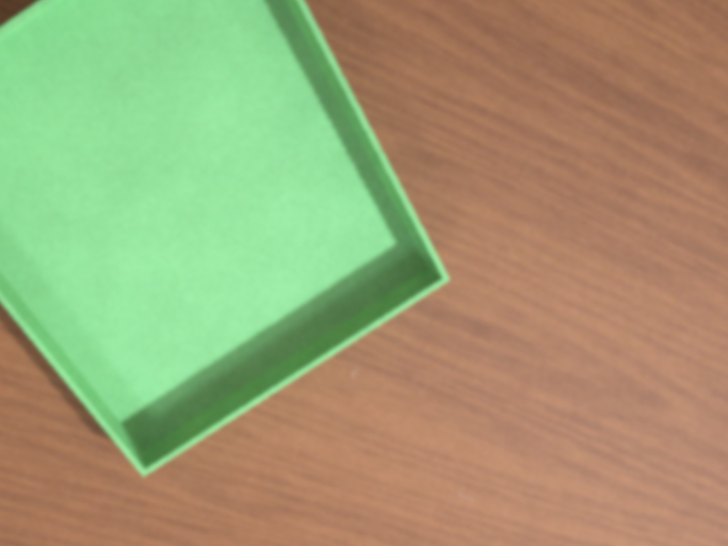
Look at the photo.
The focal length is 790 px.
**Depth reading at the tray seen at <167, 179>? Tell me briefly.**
299 mm from the camera.

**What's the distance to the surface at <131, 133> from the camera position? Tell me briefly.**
Close to 292 mm.

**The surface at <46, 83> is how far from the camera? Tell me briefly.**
Somewhere near 279 mm.

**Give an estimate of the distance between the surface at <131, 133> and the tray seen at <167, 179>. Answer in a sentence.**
My estimate is 21 mm.

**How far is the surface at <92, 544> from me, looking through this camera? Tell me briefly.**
Close to 330 mm.

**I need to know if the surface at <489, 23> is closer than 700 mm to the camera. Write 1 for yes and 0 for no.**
1

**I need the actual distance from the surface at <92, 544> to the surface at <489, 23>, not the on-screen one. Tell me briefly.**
Best guess: 273 mm.

